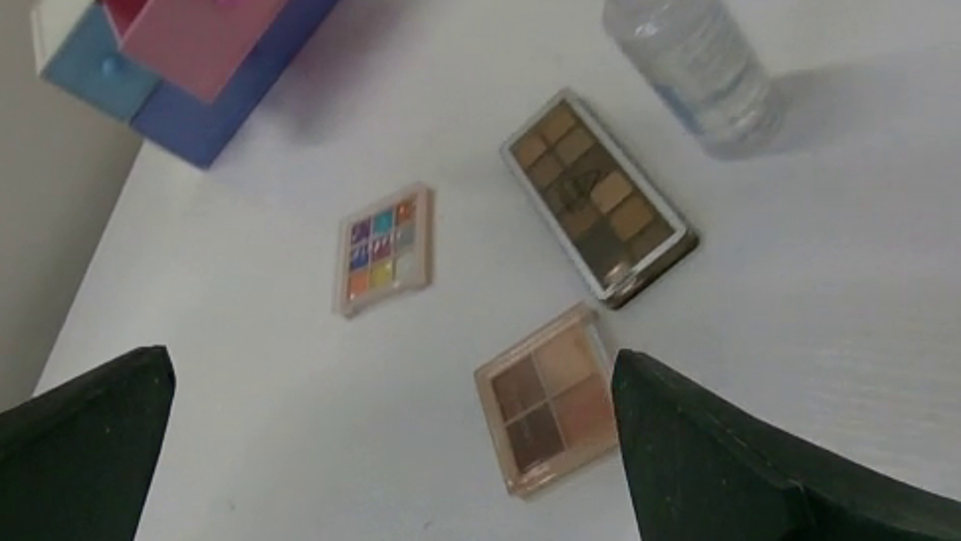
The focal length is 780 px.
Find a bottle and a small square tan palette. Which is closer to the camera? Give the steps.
Bottle: at (666, 16), depth: about 28.5 cm
Small square tan palette: at (547, 389), depth: about 35.6 cm
Compare the depths: 28.5 < 35.6
Closer to the camera: bottle
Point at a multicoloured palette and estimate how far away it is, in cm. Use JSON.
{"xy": [385, 240], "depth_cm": 48.6}
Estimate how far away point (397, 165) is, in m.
0.520
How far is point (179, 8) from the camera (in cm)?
53.6
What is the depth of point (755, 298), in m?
0.316
